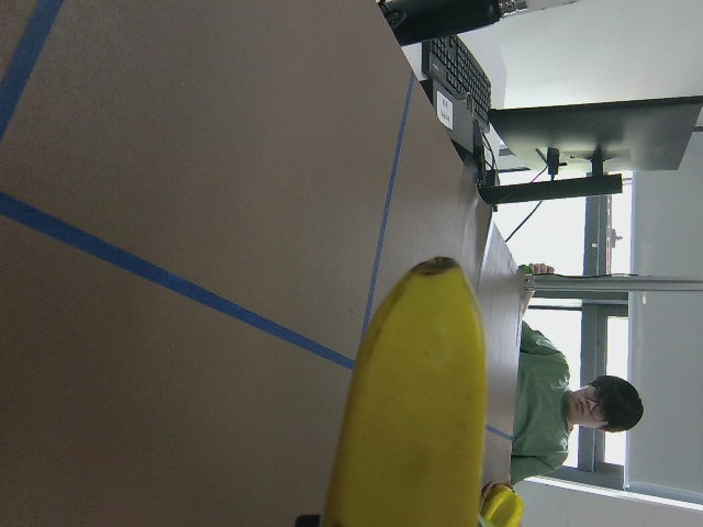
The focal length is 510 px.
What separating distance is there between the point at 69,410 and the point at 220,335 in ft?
0.377

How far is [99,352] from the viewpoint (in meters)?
0.287

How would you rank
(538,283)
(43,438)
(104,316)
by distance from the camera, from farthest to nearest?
1. (538,283)
2. (104,316)
3. (43,438)

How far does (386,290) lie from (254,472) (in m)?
0.271

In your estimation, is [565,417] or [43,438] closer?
[43,438]

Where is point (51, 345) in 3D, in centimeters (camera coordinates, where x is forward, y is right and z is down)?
(26.3, -15.5, 4.1)

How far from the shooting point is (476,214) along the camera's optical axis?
3.044 feet

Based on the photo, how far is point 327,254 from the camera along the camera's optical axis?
495 millimetres

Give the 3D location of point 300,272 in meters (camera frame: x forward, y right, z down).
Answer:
(0.455, -0.046, 0.006)

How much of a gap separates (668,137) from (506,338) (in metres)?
0.501

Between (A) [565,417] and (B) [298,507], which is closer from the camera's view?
(B) [298,507]

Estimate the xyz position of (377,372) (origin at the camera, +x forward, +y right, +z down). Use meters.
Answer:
(0.134, 0.007, 0.028)

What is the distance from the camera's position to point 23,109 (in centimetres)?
25.1

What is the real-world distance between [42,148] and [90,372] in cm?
12.2

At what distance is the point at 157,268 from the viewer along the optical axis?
322 mm

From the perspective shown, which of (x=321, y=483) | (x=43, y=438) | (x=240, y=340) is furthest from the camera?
(x=321, y=483)

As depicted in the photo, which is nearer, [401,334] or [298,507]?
[401,334]

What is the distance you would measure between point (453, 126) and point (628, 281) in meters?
0.598

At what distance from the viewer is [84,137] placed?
279 mm

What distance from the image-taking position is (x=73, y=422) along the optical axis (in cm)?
27.4

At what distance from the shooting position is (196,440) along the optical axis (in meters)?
0.349

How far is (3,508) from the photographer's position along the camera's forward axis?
0.798ft

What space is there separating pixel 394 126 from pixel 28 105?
0.439 m
